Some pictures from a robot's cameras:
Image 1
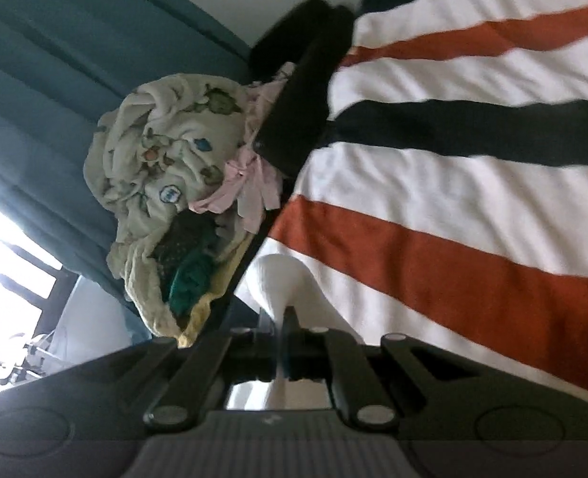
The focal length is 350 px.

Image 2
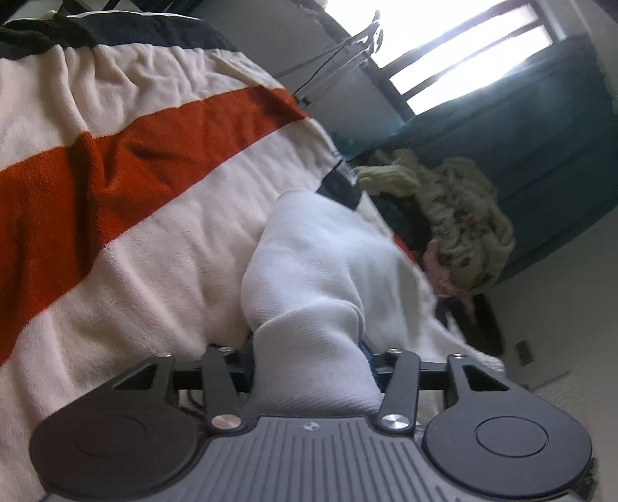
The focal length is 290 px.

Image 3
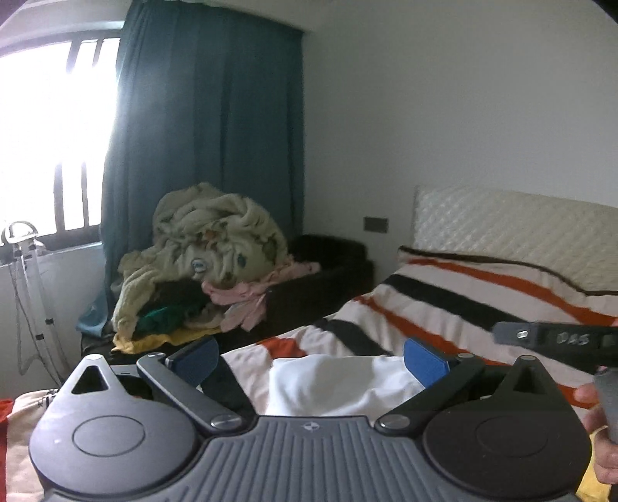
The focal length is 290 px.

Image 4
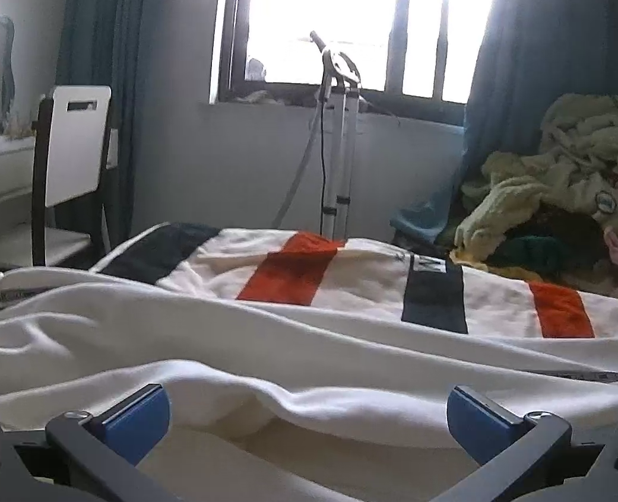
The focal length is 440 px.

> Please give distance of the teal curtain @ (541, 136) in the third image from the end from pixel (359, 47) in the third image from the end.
That's roughly 129.1 cm.
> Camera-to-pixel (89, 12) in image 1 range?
Somewhere near 127.7 cm.
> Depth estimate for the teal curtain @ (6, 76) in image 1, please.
112.4 cm.
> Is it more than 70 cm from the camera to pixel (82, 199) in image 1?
Yep
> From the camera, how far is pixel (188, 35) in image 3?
Roughly 130.8 cm.
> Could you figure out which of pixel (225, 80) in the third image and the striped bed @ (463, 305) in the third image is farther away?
Pixel (225, 80) in the third image is further.
